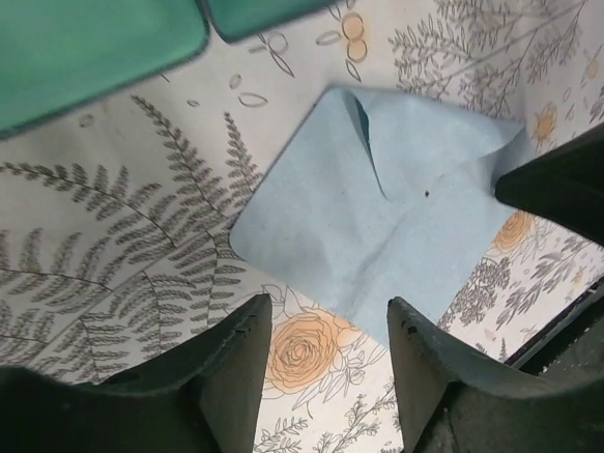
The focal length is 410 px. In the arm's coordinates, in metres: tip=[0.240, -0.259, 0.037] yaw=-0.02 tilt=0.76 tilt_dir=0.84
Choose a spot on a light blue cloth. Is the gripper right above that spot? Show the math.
Light blue cloth: pixel (378, 209)
Where the gripper would land: (295, 281)
Offset right in the picture ~ 0.041 m
Offset up in the picture ~ 0.027 m
Picture right, in the arm's axes = (cos(yaw), sin(yaw)) = (cos(-0.02), sin(-0.02)) = (1.000, -0.020)
Picture up, in the arm's axes = (-sin(yaw), cos(yaw)) = (0.020, 1.000)
Move = offset right * picture right + offset up * picture up = 0.041 * (1.000, -0.020) + 0.027 * (0.020, 1.000) = (0.042, 0.026) m
Target = tip + move = (0.240, -0.259) + (0.042, 0.026) = (0.282, -0.233) m
Distance to move = sqrt(0.042**2 + 0.026**2) = 0.049 m
Lined up (within 0.02 m)? 0.049 >= 0.02, so no
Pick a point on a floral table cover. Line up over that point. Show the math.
Floral table cover: pixel (122, 194)
Where the gripper would land: (295, 281)
Offset right in the picture ~ -0.060 m
Offset up in the picture ~ 0.043 m
Picture right, in the arm's axes = (cos(yaw), sin(yaw)) = (cos(-0.02), sin(-0.02)) = (1.000, -0.020)
Picture up, in the arm's axes = (-sin(yaw), cos(yaw)) = (0.020, 1.000)
Move = offset right * picture right + offset up * picture up = -0.060 * (1.000, -0.020) + 0.043 * (0.020, 1.000) = (-0.059, 0.044) m
Target = tip + move = (0.240, -0.259) + (-0.059, 0.044) = (0.181, -0.215) m
Distance to move = sqrt((-0.059)**2 + 0.044**2) = 0.074 m
Lined up before moving (within 0.02 m)? 0.074 >= 0.02, so no
